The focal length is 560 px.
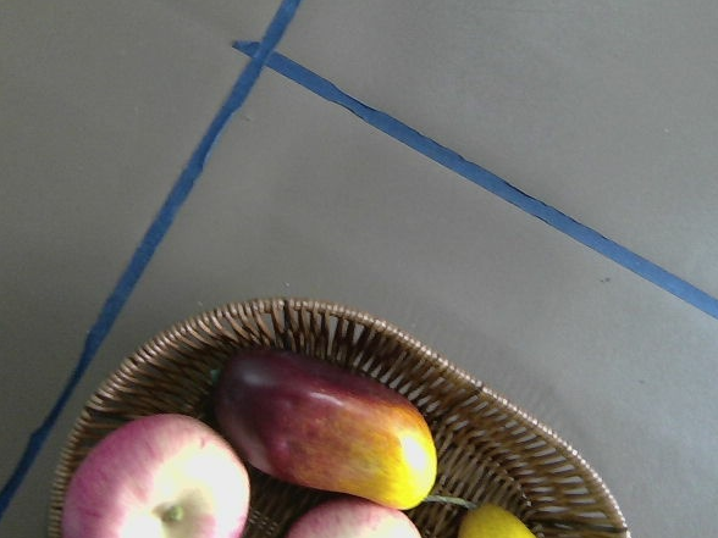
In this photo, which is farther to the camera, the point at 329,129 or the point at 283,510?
the point at 329,129

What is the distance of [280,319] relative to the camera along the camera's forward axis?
292 millimetres

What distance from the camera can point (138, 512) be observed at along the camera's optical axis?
24.4cm

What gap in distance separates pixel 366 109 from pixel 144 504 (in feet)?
0.773

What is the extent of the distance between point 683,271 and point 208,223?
283 millimetres

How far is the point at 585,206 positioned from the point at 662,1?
13.2 cm

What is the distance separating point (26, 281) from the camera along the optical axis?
0.331 meters

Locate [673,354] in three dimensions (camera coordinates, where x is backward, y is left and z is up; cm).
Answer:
(-33.3, -18.8, -5.1)

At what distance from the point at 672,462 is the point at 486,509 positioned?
122mm

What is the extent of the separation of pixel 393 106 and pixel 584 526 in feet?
0.839

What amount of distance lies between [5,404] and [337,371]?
20.0cm

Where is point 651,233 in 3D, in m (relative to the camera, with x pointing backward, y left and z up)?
(-0.333, -0.174, 0.021)

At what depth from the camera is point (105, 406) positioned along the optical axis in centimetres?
28.8

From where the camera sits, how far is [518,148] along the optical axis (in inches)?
13.12

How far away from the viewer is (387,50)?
33.3 centimetres

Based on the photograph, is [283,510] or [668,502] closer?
[283,510]

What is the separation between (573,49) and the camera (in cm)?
33.4

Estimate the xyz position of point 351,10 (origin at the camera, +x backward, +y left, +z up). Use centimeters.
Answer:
(-33.3, 0.5, 15.3)

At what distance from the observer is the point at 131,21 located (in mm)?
332

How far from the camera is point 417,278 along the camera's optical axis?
33.2 cm

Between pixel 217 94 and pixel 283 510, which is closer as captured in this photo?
pixel 283 510
